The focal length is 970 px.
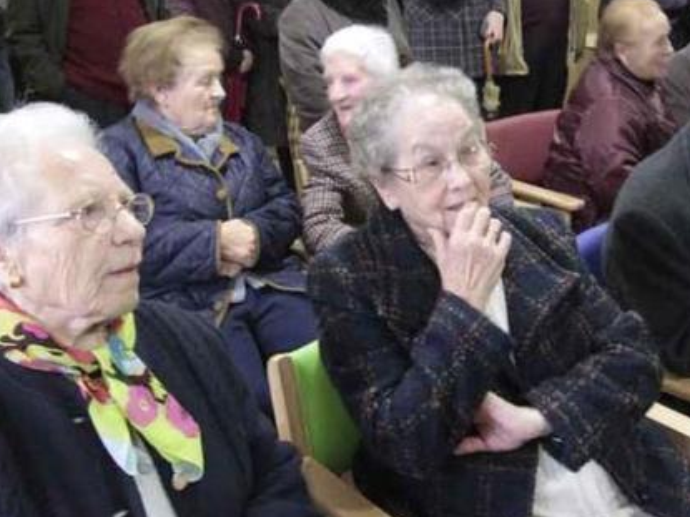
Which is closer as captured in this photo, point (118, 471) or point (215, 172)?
point (118, 471)

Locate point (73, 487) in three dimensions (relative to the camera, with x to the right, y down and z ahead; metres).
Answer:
(-0.30, 0.26, 1.17)

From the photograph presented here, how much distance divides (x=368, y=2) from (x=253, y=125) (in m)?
1.35

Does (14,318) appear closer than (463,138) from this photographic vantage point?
Yes

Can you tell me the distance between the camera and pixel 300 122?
10.8 ft

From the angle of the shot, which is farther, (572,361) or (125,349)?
(572,361)

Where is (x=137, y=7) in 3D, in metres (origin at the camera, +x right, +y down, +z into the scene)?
(-0.70, -0.86, 3.40)

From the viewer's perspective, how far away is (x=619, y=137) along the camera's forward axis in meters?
2.78

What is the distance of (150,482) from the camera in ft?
4.04

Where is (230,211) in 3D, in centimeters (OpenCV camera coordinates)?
(-27, -11, 233)

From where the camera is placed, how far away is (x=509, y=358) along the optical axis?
1479 millimetres

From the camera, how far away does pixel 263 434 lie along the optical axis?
142 centimetres

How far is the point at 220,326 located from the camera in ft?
7.32

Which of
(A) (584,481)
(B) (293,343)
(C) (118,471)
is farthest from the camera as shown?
(B) (293,343)

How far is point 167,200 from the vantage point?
2.26m

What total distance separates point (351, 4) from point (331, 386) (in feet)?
6.17

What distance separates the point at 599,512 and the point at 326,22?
6.77ft

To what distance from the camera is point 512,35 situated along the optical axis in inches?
153

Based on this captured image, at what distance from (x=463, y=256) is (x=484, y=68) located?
257 centimetres

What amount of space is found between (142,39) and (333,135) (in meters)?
0.50

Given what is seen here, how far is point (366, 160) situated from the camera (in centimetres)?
160

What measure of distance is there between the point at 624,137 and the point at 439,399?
5.49 feet

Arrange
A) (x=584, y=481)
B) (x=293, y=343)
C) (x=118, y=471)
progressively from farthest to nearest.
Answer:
1. (x=293, y=343)
2. (x=584, y=481)
3. (x=118, y=471)
